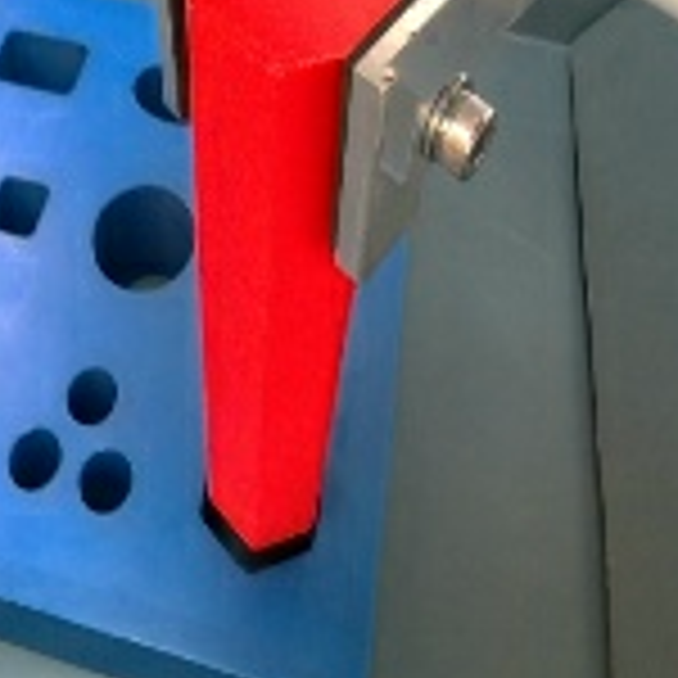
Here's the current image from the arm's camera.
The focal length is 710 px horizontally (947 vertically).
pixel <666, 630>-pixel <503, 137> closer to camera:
Pixel <666, 630>.
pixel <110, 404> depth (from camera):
11 inches.
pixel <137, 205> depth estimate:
12 inches.
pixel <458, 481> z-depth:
13 inches.
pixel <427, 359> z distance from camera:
13 inches.
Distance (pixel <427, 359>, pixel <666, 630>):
5 inches.
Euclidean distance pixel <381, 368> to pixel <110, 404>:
4 inches.
